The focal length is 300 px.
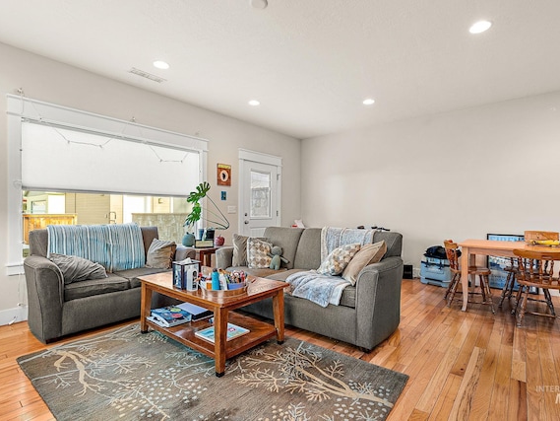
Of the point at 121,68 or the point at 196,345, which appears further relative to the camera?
the point at 121,68

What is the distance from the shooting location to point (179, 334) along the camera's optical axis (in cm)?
232

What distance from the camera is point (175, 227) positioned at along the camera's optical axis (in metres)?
4.61

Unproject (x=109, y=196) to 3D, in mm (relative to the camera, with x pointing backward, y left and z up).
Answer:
(-3913, 2181, 177)

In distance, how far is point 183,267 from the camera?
7.84 ft

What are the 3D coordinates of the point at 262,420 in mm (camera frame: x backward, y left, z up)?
(-1575, 92, -1107)

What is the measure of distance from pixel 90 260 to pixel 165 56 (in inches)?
87.6

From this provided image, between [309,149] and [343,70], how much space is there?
3.18m

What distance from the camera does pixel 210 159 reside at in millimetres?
4817

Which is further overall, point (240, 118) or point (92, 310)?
point (240, 118)

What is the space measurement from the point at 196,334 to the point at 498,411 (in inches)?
77.8

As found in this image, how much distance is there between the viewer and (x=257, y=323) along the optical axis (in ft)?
8.40

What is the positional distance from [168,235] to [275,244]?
181cm

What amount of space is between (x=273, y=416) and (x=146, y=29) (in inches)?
123

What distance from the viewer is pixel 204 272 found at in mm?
2796

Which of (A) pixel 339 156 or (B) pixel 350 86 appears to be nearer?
(B) pixel 350 86

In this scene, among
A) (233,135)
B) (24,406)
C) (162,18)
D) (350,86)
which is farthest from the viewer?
(233,135)

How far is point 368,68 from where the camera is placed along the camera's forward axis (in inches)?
130

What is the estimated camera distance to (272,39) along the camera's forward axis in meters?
2.78

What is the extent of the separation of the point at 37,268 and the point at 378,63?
3705mm

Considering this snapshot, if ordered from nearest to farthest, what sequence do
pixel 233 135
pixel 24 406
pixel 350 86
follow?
1. pixel 24 406
2. pixel 350 86
3. pixel 233 135

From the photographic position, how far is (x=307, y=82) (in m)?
3.70

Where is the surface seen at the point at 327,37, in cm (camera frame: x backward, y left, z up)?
(-272, -44, 159)
